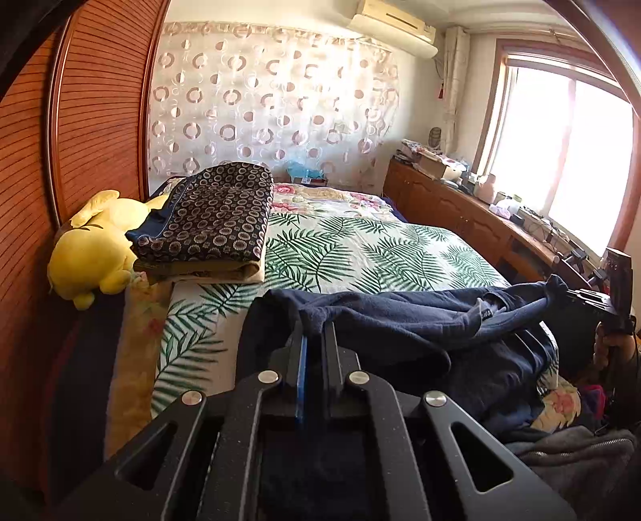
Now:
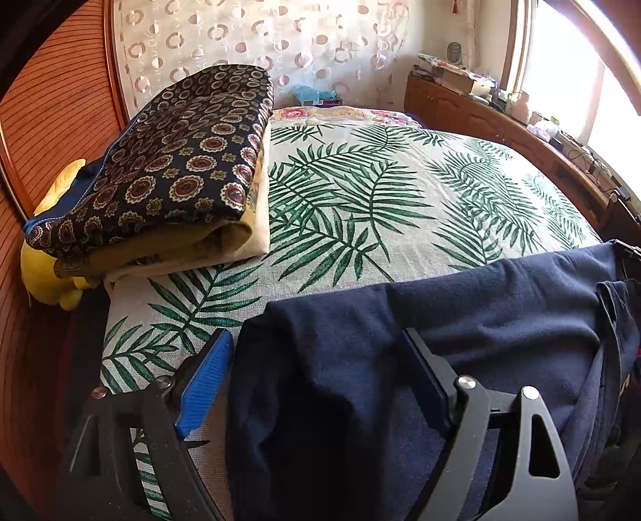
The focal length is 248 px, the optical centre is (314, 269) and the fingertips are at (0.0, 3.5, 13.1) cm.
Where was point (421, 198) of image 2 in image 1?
[349, 266]
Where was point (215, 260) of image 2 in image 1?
[238, 281]
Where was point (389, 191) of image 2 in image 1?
[330, 261]
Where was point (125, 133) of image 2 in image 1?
[181, 196]
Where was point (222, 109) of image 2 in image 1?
[247, 204]
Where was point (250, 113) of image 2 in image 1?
[262, 211]
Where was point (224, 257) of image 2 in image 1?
[243, 280]
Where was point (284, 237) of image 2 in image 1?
[271, 276]
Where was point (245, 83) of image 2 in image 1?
[257, 182]
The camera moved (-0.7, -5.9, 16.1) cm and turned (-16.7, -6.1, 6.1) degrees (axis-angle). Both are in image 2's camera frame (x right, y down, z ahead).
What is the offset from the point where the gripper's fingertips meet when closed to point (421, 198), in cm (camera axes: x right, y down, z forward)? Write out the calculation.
In image 1: (349, 266)
Lens distortion: too large to triangulate
Depth by eye ~ 20.1 cm
Right of the camera ~ 9.5 cm
Down from the camera ~ -6.4 cm
From the fingertips = (right, down, depth) - fingertips = (9.5, -6.4, 20.1) - (0.0, 3.5, 13.1) = (9.5, -9.9, 7.0) cm
Is that point where the fingertips would close? no
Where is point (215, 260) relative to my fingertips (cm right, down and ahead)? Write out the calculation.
In image 1: (238, 281)
Lens distortion: small
With the camera's turn undone = (238, 281) rotated by (16.7, 6.1, -6.1) degrees = (263, 215)
Parallax in x = 263 - 215 = 48 px
Pixels from centre = 263 - 314 = -51 px
Depth = (focal length * move right - pixels from centre * move ahead) / parallax = (248 * (-0.7) - (-51) * 16.1) / 48 = (-173.6 - (-821.1)) / 48 = 647.5 / 48 = 13.5 cm
Right of the camera ~ -5.7 cm
Down from the camera ~ -0.5 cm
From the fingertips = (right, down, depth) - fingertips = (-5.7, -0.5, 13.5) - (0.0, 3.5, 13.1) = (-5.7, -4.0, 0.4) cm
Is that point where the fingertips would close? no
